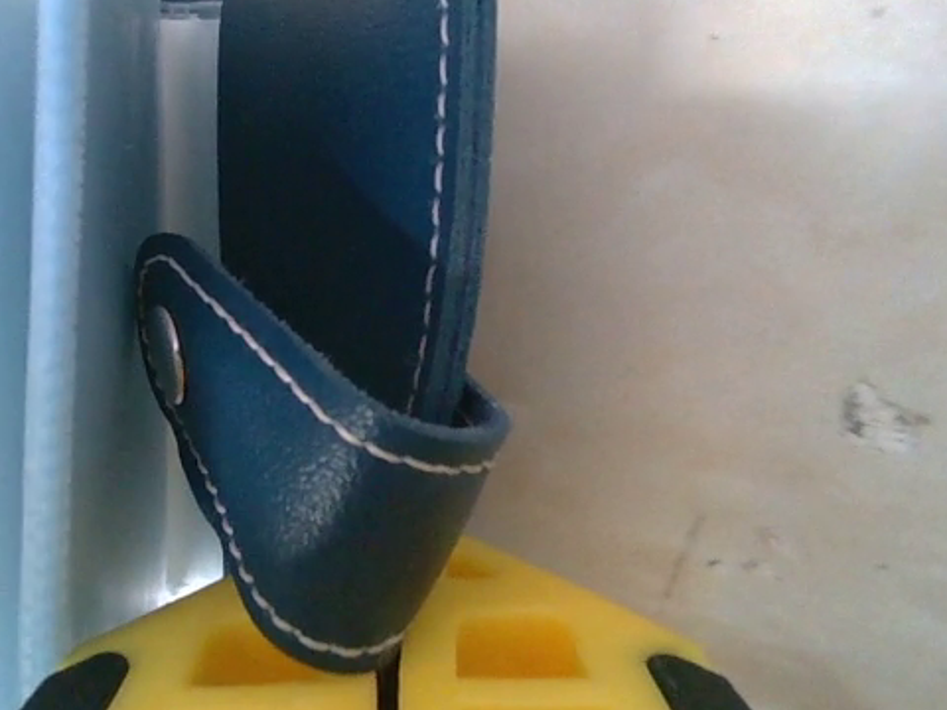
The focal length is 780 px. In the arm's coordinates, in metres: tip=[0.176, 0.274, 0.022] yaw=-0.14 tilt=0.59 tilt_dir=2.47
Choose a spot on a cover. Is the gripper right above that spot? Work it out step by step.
Cover: at (348, 131)
Where the gripper would land: (447, 517)
Gap right in the picture ≈ 0.000 m
Gap up in the picture ≈ 0.051 m
Picture right, in the arm's axes = (cos(yaw), sin(yaw)) = (cos(-0.14), sin(-0.14)) = (0.990, -0.140)
Picture up, in the arm's axes = (-sin(yaw), cos(yaw)) = (0.140, 0.990)
Move = gap right × picture right + gap up × picture up = 0.000 × (0.990, -0.140) + 0.051 × (0.140, 0.990) = (0.007, 0.050) m
New position = tip + move = (0.176, 0.274) + (0.007, 0.050) = (0.183, 0.324) m
Distance to move = √(0.007² + 0.050²) = 0.050 m
Lined up (within 0.02 m)? 0.050 ≥ 0.02, so no
